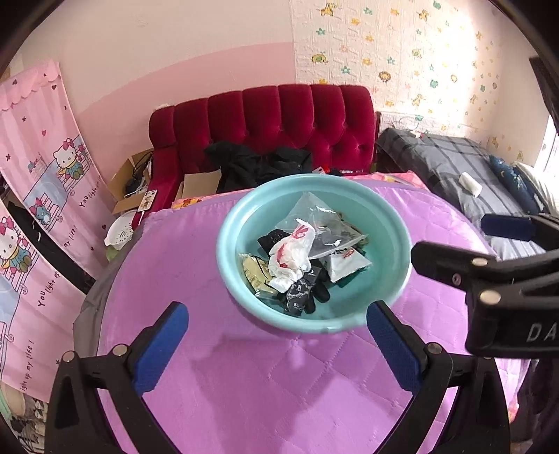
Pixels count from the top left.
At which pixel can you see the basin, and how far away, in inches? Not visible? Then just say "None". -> (391, 224), 11.5 in
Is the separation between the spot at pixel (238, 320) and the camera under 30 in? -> Yes
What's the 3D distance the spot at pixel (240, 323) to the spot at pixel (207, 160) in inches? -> 37.2
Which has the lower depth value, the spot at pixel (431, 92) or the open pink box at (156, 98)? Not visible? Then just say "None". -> None
